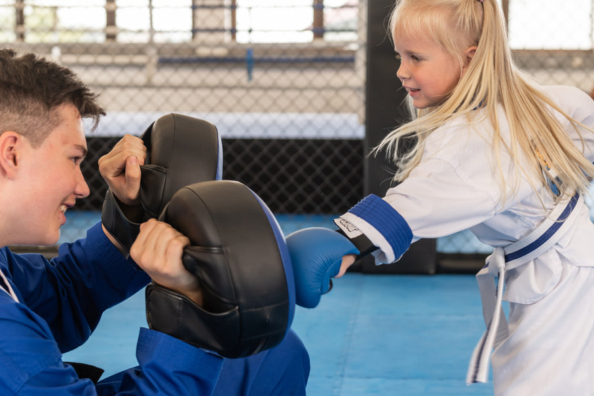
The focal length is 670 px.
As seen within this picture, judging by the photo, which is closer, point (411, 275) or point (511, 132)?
point (511, 132)

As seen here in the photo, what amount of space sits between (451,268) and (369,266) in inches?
14.2

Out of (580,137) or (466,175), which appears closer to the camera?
(466,175)

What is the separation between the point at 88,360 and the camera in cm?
200

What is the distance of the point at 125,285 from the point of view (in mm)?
1161

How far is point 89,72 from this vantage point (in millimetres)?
6660

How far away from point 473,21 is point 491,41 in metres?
0.05

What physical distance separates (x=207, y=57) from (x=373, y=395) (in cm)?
529

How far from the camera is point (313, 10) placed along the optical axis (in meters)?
6.91

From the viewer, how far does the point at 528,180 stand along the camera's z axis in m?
1.14

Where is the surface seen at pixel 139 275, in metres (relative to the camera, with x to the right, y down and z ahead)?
(-0.27, 0.13, 1.16)

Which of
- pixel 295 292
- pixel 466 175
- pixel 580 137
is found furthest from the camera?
pixel 580 137

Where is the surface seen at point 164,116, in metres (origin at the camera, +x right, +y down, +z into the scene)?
(-0.23, -0.14, 1.18)

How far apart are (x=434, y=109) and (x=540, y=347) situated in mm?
498

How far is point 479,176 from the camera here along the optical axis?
3.56 ft

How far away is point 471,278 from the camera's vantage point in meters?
2.93

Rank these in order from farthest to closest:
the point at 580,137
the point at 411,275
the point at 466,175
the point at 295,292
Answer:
1. the point at 411,275
2. the point at 580,137
3. the point at 466,175
4. the point at 295,292

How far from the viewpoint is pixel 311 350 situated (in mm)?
2123

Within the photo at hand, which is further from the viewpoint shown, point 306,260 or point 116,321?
point 116,321

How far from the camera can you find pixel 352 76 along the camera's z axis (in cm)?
665

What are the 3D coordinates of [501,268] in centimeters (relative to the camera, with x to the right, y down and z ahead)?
(39, 13, 128)

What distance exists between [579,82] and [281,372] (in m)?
6.42

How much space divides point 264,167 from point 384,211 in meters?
3.01
